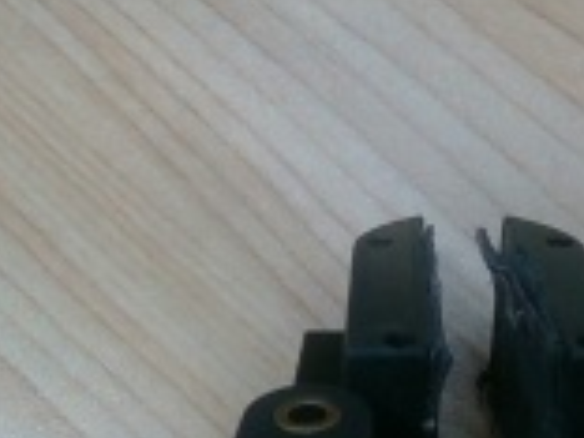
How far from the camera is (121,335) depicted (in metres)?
0.12

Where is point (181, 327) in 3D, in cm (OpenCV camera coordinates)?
(-1.6, 1.6, 11.9)

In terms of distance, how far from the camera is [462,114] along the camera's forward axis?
130 mm

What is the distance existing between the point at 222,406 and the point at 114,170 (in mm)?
44

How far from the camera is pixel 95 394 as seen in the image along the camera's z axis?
11.6 cm

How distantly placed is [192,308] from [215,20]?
5.5 centimetres

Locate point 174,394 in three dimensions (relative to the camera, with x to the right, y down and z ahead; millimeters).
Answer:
(-16, 25, 114)

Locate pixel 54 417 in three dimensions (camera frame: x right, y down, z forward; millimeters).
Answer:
(-33, 28, 116)

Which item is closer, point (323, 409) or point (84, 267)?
point (323, 409)

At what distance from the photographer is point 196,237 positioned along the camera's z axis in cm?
12.6

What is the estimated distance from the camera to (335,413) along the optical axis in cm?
6.9

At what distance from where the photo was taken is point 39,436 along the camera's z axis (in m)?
0.12

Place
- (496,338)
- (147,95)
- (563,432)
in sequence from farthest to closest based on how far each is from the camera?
(147,95) > (496,338) > (563,432)

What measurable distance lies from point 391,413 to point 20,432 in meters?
0.06

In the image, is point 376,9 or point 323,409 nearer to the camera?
point 323,409

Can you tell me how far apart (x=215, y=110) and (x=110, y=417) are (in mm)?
52

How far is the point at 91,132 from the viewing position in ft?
0.46

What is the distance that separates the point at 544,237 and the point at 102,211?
7.2cm

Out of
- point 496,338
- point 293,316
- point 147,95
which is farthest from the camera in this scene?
point 147,95

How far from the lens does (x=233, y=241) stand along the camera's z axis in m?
0.12

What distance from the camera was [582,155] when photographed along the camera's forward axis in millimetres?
123

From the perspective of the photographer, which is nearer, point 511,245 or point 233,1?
point 511,245

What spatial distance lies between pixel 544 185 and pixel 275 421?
0.229ft
